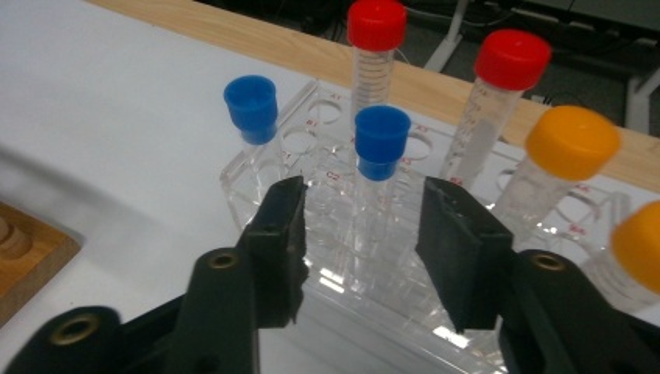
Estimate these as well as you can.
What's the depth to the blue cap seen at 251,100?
~0.105m

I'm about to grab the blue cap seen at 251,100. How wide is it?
~0.014m

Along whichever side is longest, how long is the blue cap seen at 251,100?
~0.022m

